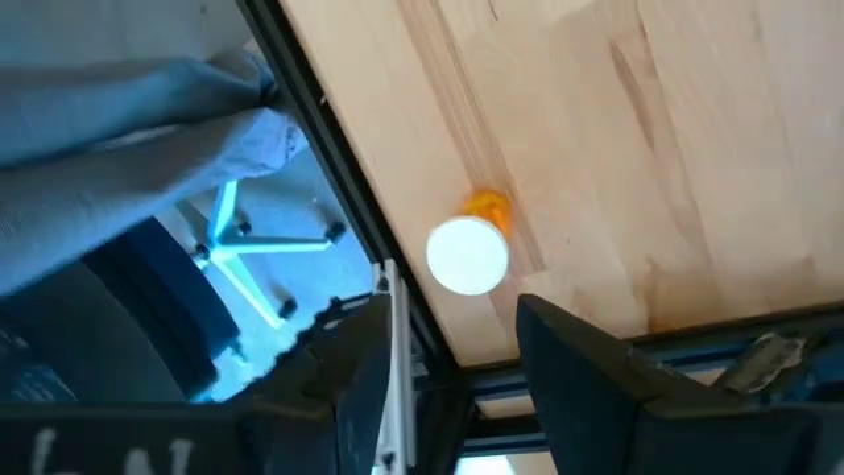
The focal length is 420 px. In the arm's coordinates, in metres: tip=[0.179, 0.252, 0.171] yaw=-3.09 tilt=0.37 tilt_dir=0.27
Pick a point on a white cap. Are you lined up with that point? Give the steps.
White cap: at (467, 243)
Spot straight below the gripper: (538, 153)
Error right in the image ≈ -0.025 m
Error up in the image ≈ -0.035 m
Image right, in the arm's axes = (cos(yaw), sin(yaw)) = (cos(-3.09), sin(-3.09)) = (-0.999, -0.052)
Image up, in the arm's axes = (-sin(yaw), cos(yaw)) = (0.052, -0.999)
Move = error right · image right + error up · image up = -0.025 · (-0.999, -0.052) + (-0.035) · (0.052, -0.999) = (0.023, 0.036) m
Target = tip + move = (0.179, 0.252) + (0.023, 0.036) = (0.202, 0.288) m
Length of the move = √(0.023² + 0.036²) = 0.043 m
Lined up (within 0.02 m)? 0.043 ≥ 0.02, so no
